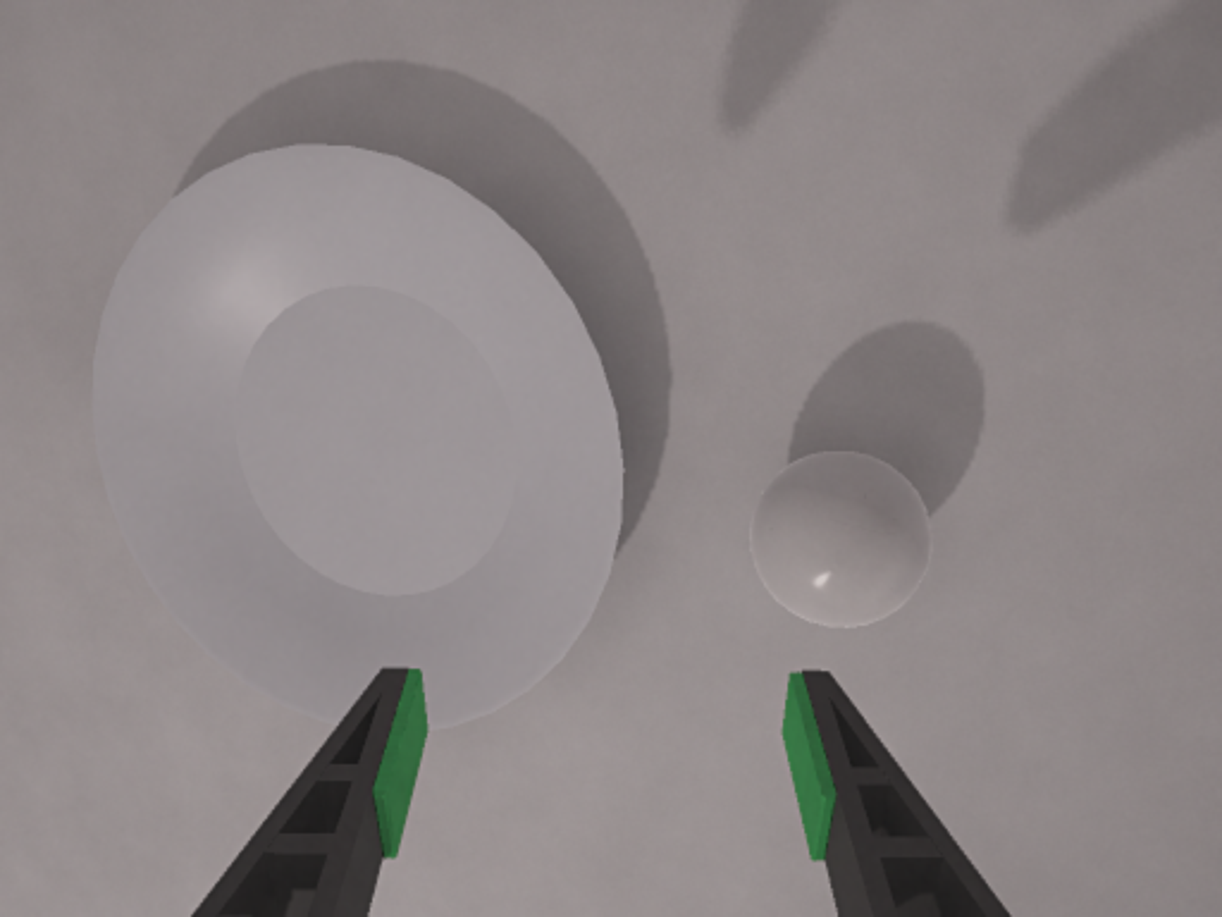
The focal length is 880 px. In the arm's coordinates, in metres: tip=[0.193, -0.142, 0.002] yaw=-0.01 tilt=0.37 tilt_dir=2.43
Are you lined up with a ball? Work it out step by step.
Ball: pixel (841, 538)
Spot straight below the gripper: (707, 528)
Offset right in the image ≈ 0.037 m
Offset up in the image ≈ 0.014 m
Image right, in the arm's axes = (cos(yaw), sin(yaw)) = (cos(-0.01), sin(-0.01)) = (1.000, -0.010)
Image up, in the arm's axes = (-sin(yaw), cos(yaw)) = (0.010, 1.000)
Move = offset right × image right + offset up × image up = 0.037 × (1.000, -0.010) + 0.014 × (0.010, 1.000) = (0.037, 0.014) m
Goal = tip + move = (0.193, -0.142) + (0.037, 0.014) = (0.230, -0.128) m
Length of the move = √(0.037² + 0.014²) = 0.040 m
Lined up (within 0.02 m)? 0.040 ≥ 0.02, so no
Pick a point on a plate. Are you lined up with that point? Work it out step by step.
Plate: pixel (356, 433)
Spot straight below the gripper: (707, 528)
Offset right in the image ≈ -0.108 m
Offset up in the image ≈ 0.020 m
Image right, in the arm's axes = (cos(yaw), sin(yaw)) = (cos(-0.01), sin(-0.01)) = (1.000, -0.010)
Image up, in the arm's axes = (-sin(yaw), cos(yaw)) = (0.010, 1.000)
Move = offset right × image right + offset up × image up = -0.108 × (1.000, -0.010) + 0.020 × (0.010, 1.000) = (-0.108, 0.021) m
Goal = tip + move = (0.193, -0.142) + (-0.108, 0.021) = (0.085, -0.121) m
Length of the move = √((-0.108)² + 0.021²) = 0.110 m
Lined up (within 0.02 m)? 0.110 ≥ 0.02, so no
